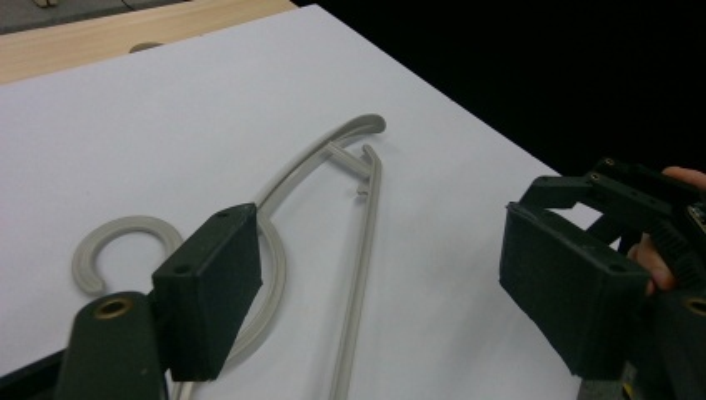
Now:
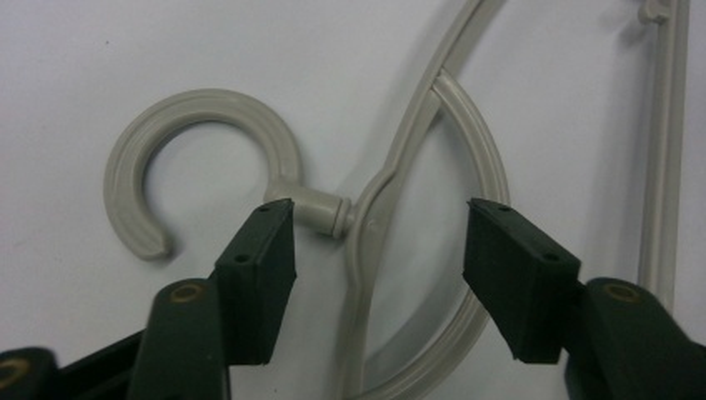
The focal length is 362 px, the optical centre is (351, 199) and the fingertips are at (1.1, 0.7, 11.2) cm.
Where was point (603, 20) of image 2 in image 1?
[347, 192]
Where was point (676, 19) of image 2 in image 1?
[374, 194]
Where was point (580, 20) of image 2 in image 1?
[334, 193]
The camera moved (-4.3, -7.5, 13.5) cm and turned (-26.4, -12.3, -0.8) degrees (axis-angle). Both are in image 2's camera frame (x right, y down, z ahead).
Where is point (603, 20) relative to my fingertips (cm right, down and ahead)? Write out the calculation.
Match in image 1: (347, 192)
Lens distortion: small
With the camera's turn undone = (347, 192) rotated by (26.4, 12.3, 0.8) degrees = (433, 8)
Shift in x = 433 − 603 = -170 px
Pixels from centre = 433 − 351 = 82 px
Depth = (focal length × move right − pixels from centre × move ahead) / shift = (362 × (-4.3) − 82 × 13.5) / (-170) = (-1556.6 − 1107) / (-170) = -2663.6 / (-170) = 15.7 cm
Right of the camera ≈ 11.1 cm
Down from the camera ≈ -7.8 cm
From the fingertips = (right, down, depth) − fingertips = (11.1, -7.8, 15.7) − (1.1, 0.7, 11.2) = (10.0, -8.5, 4.5) cm
Between the fingers? no
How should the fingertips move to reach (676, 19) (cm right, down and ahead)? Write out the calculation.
Match in image 1: (374, 194)
Lens distortion: small
With the camera's turn undone = (374, 194) rotated by (26.4, 12.3, 0.8) degrees = (465, 9)
Shift in x = 465 − 676 = -211 px
Pixels from centre = 465 − 351 = 114 px
Depth = (focal length × move right − pixels from centre × move ahead) / shift = (362 × (-4.3) − 114 × 13.5) / (-211) = (-1556.6 − 1539) / (-211) = -3095.6 / (-211) = 14.7 cm
Right of the camera = (x − centre x) × depth / focal length = (676 − 351) × 14.7 / 362 = 13.2 cm
Down from the camera = (y − centre y) × depth / focal length = (19 − 199) × 14.7 / 362 = -7.3 cm
From the fingertips = (right, down, depth) − fingertips = (13.2, -7.3, 14.7) − (1.1, 0.7, 11.2) = (12.1, -8.0, 3.5) cm
Between the fingers? no
